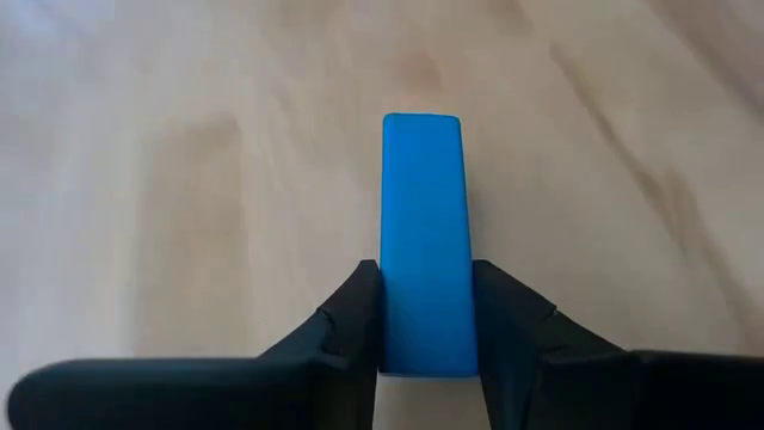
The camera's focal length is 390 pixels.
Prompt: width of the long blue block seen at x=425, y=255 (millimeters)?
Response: About 23 mm

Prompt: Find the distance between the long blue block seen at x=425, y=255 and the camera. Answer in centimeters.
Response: About 10.0 cm

